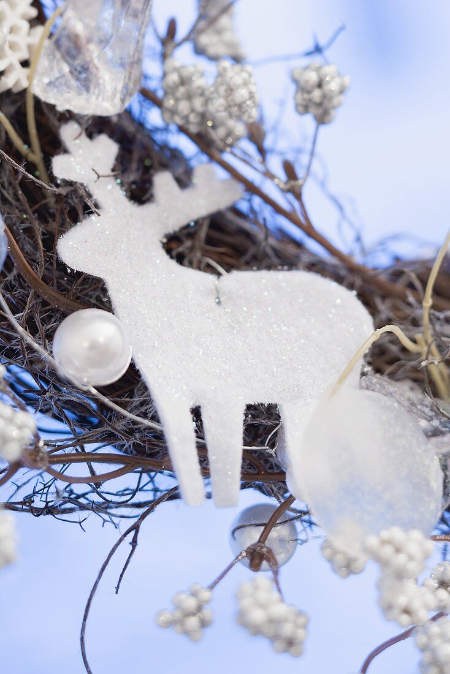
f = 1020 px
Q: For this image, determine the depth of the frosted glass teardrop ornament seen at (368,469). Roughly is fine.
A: 0.19m
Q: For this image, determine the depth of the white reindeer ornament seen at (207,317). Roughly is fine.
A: 0.21m
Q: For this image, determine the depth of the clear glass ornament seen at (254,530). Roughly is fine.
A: 0.22m
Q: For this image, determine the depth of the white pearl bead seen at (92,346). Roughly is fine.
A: 0.19m
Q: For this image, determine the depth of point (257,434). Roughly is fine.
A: 0.22m
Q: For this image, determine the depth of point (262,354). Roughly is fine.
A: 0.21m
